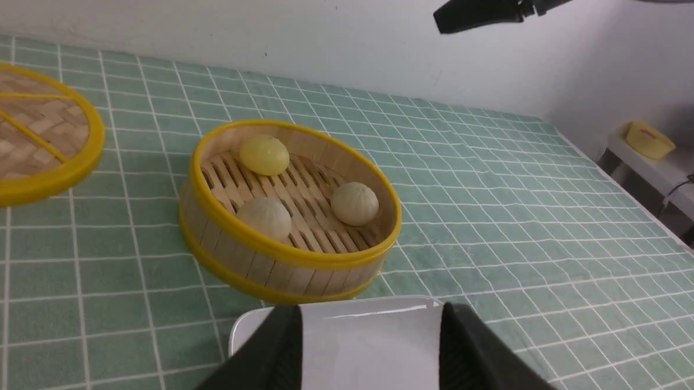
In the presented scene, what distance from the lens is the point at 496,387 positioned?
0.08 m

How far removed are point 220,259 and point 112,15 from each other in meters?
0.42

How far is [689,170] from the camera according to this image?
1300 mm

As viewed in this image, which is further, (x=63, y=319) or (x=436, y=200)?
(x=436, y=200)

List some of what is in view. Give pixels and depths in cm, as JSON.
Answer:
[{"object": "plate", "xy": [370, 348], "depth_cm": 46.2}]

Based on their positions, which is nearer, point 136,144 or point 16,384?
point 16,384

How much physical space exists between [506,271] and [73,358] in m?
0.48

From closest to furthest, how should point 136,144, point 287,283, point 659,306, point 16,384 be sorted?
1. point 16,384
2. point 287,283
3. point 136,144
4. point 659,306

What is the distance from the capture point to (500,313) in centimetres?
58.2

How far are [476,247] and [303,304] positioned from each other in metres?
0.30

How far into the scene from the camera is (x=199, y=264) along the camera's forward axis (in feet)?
1.56

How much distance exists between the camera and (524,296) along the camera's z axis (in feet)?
2.05

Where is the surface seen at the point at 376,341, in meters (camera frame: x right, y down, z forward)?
(0.026, 0.132, 0.471)

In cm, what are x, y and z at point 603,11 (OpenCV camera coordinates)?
(50.2, -36.0, 103.9)

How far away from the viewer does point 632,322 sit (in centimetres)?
67.0

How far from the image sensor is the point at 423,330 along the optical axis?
19.80 inches

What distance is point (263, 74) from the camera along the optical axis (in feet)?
2.79

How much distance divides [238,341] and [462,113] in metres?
0.79
